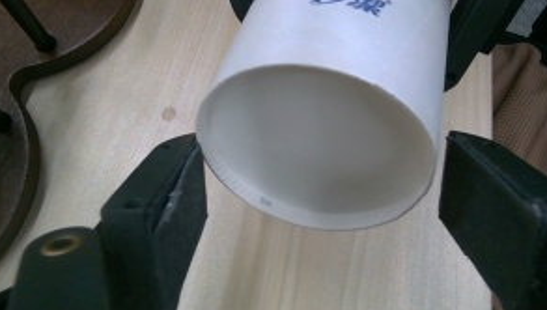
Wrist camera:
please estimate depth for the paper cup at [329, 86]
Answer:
approximately 7.4 cm
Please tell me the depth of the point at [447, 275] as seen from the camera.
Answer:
approximately 16.7 cm
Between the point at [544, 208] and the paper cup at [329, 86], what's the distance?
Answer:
approximately 4.0 cm
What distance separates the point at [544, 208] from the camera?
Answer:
approximately 6.4 cm
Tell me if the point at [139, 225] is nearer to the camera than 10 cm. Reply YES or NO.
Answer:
YES
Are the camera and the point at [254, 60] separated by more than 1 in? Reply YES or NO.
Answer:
YES
